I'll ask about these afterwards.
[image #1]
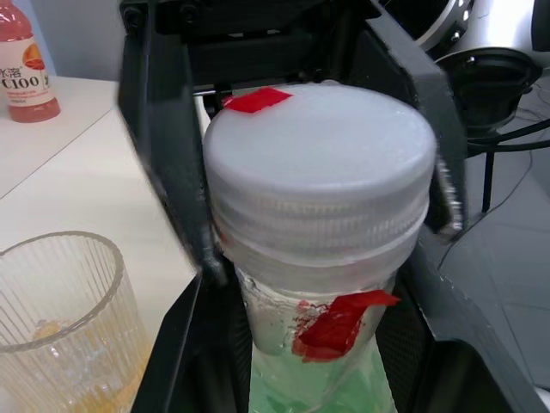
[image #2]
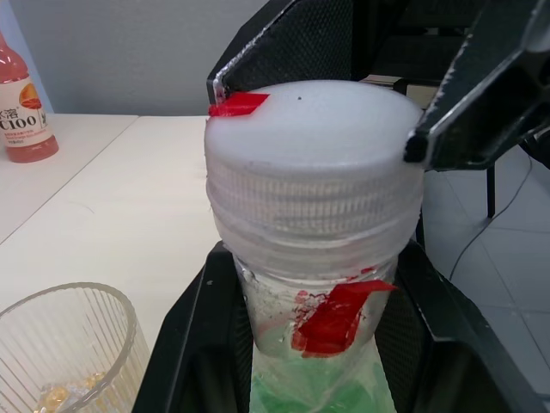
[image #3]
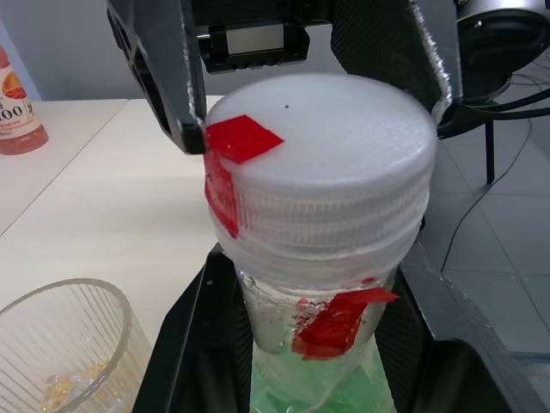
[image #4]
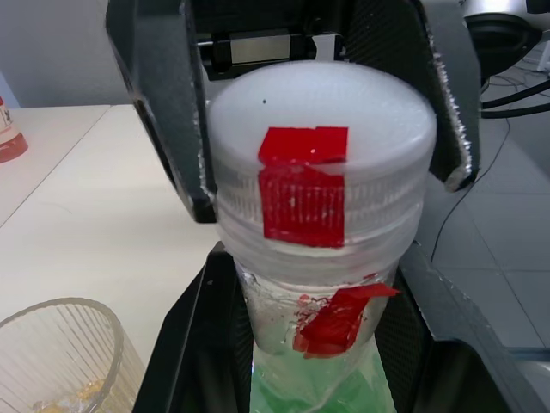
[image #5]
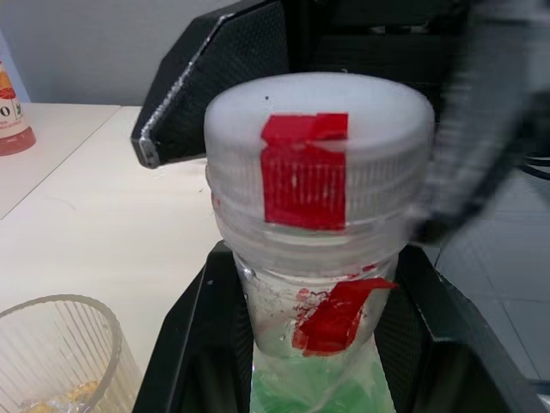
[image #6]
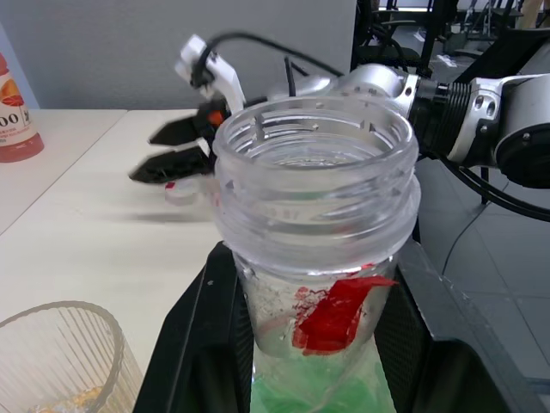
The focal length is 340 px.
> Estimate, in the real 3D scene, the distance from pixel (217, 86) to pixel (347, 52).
0.380 m
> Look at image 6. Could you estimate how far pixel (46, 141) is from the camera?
0.514 m
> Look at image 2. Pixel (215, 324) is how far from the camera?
0.057 m
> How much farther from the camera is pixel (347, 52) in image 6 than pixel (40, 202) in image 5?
0.213 m
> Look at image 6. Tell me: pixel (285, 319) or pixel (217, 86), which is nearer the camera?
Pixel (285, 319)
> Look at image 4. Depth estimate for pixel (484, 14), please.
0.214 m
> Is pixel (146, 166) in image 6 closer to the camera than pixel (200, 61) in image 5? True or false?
False
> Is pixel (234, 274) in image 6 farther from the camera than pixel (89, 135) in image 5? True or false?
False
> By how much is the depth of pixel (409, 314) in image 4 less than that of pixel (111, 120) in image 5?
0.487 m
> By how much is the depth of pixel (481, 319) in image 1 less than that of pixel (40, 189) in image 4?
0.340 m
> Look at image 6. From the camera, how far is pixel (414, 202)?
0.063 m
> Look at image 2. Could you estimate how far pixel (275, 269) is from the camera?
0.056 m
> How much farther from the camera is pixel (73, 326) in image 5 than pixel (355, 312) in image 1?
0.104 m
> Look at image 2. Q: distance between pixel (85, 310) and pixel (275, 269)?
0.153 m
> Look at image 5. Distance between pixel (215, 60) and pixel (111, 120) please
0.561 m
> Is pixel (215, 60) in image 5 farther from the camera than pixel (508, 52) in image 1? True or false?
False
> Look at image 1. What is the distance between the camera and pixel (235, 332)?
0.060 m
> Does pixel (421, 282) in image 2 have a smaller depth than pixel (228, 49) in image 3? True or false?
True
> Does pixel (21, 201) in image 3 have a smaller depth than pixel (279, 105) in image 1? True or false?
False
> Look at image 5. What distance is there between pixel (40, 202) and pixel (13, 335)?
0.266 m
